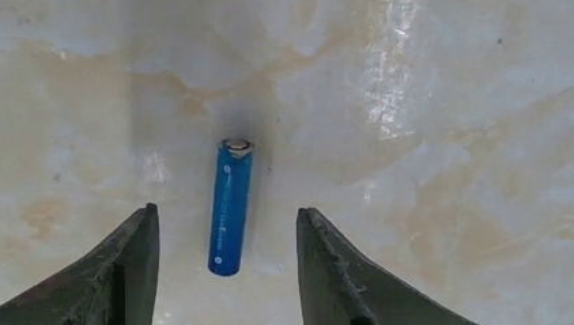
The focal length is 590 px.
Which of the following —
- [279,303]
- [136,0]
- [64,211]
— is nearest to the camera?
[136,0]

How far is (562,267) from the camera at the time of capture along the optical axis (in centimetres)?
20.2

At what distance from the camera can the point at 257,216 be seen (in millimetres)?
185

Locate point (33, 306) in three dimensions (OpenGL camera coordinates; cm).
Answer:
(-3.7, -2.1, -8.3)

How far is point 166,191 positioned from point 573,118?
12.3cm

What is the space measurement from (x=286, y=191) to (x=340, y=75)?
1.55 inches

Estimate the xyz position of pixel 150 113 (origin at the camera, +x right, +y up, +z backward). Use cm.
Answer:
(-4.0, 1.4, -16.7)

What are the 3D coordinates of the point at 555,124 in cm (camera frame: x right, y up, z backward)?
(7.9, 1.2, -17.9)

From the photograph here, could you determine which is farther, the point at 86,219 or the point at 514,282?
the point at 514,282

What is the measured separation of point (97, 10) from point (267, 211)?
7.8 cm

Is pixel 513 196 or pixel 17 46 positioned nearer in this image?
pixel 17 46

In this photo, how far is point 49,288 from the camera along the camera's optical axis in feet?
0.295

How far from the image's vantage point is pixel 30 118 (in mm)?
165

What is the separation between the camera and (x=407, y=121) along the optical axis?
175 mm

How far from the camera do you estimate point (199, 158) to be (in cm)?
17.5

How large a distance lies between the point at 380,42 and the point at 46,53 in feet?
0.303

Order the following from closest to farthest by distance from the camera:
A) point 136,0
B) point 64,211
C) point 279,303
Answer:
point 136,0, point 64,211, point 279,303

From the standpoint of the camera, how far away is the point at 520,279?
0.665 feet

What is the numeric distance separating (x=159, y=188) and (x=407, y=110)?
77mm

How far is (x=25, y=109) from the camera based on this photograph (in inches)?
6.43

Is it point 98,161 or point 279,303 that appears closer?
point 98,161

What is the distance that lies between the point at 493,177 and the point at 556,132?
2.2 cm

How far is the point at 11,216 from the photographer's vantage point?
0.582 ft
